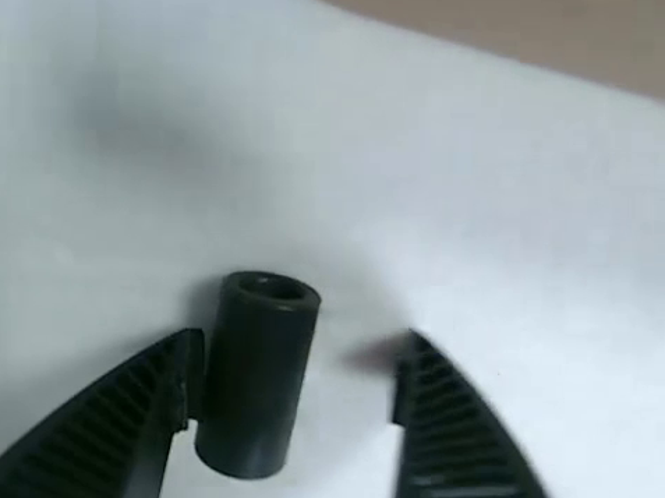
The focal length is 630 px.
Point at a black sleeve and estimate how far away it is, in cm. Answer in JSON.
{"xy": [258, 374], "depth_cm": 12.2}
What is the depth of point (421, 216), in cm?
12.1
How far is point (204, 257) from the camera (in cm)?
12.4
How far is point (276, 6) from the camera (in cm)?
10.9
